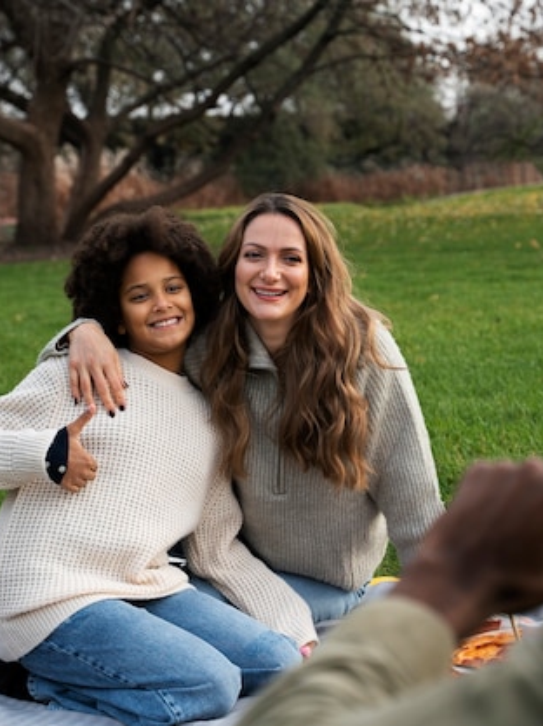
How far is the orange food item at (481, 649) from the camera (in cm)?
405.9
